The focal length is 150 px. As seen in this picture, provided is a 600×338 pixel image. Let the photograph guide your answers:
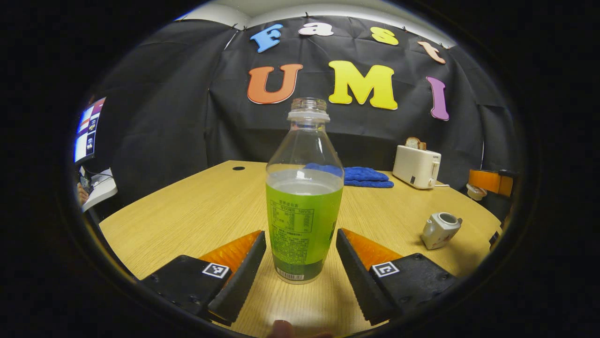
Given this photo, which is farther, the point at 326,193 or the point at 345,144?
the point at 345,144

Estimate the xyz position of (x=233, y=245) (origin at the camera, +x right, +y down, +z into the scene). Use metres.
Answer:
(-0.057, 0.072, 0.106)

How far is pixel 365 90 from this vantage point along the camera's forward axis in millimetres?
553

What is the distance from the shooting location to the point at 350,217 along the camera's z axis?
10.66 inches

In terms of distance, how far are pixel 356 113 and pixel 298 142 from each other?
2.016 feet

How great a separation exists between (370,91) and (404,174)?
45.0 cm

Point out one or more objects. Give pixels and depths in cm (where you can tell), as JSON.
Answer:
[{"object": "wooden table", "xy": [197, 211], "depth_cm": 25.2}, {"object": "uncapped clear bottle", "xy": [303, 206]}, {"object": "monitor", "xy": [88, 129]}, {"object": "small white lid", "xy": [476, 191]}, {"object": "small white teapot", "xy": [439, 230]}]

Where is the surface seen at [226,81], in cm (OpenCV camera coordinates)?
(-42.5, -59.0, 63.4)

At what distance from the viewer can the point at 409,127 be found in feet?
1.852

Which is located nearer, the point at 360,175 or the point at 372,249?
the point at 372,249

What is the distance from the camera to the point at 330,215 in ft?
0.348

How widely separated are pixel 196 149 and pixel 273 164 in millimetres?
818

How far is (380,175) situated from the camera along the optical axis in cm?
46.6

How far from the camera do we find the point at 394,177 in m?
0.550

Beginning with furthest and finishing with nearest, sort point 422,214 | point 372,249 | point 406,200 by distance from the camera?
point 406,200 → point 422,214 → point 372,249

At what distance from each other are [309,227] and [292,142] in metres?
0.070

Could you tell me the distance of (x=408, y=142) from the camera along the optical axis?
511mm

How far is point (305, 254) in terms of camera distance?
0.362 feet
